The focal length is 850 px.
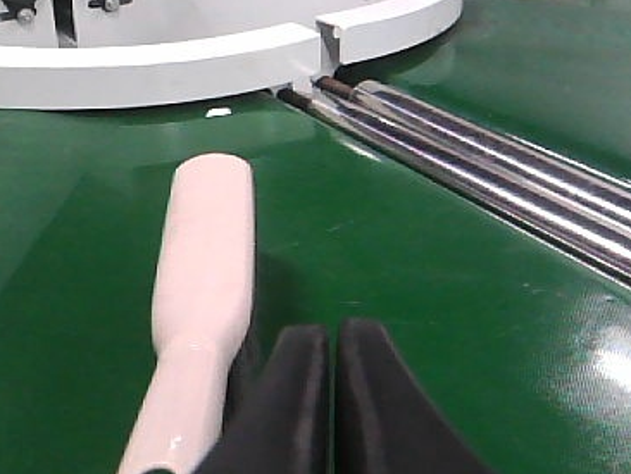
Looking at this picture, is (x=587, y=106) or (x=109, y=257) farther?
(x=587, y=106)

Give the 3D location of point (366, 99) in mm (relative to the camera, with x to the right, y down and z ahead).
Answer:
(39, -106, 646)

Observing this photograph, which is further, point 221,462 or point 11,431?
point 11,431

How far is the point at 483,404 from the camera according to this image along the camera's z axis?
353 mm

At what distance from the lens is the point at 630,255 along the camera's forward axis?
0.45 metres

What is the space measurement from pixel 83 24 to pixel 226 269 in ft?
2.82

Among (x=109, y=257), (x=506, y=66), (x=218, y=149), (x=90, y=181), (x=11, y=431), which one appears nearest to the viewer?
(x=11, y=431)

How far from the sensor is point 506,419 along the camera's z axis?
1.134ft

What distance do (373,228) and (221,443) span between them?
0.39m

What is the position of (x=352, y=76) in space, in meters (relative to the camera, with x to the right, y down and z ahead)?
(0.032, -0.136, 0.709)

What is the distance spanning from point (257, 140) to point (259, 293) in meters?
0.18

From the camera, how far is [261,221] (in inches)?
18.91

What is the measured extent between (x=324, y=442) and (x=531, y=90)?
0.61m

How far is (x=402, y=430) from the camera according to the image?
8.9 centimetres

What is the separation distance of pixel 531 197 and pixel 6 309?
11.82 inches

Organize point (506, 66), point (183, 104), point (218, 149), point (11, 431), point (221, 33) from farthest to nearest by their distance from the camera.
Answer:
1. point (221, 33)
2. point (506, 66)
3. point (183, 104)
4. point (218, 149)
5. point (11, 431)

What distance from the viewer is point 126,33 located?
44.35 inches

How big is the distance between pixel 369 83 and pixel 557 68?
17.6cm

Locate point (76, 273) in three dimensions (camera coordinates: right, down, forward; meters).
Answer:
(-0.120, 0.018, 0.432)

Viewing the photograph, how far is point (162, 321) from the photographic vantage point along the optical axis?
0.30 m

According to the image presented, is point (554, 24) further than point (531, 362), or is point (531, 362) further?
point (554, 24)

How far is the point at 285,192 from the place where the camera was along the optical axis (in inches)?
20.10

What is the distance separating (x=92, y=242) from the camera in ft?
1.50
